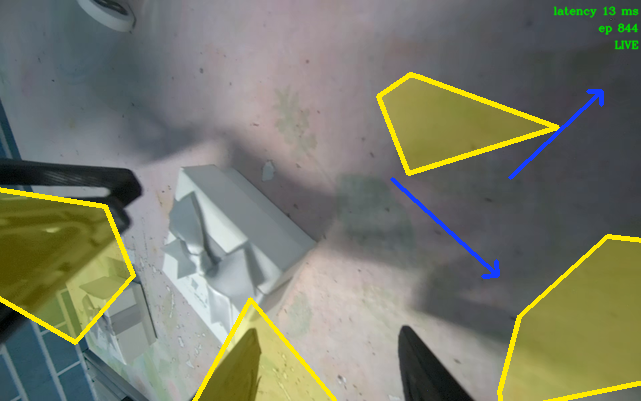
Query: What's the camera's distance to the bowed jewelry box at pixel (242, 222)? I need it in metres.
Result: 0.105
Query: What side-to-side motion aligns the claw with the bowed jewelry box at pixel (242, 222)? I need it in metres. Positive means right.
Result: -0.038
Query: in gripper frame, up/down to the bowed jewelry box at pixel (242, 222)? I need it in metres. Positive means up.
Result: 0.035
